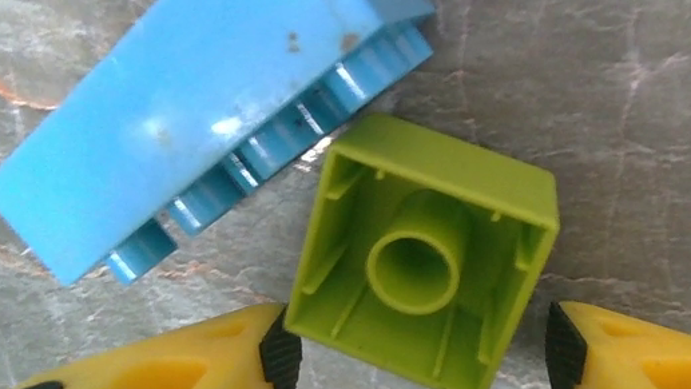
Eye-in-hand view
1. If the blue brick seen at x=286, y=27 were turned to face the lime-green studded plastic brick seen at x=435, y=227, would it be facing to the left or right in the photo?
right
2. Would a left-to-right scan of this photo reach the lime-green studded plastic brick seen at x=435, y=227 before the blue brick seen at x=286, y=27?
no
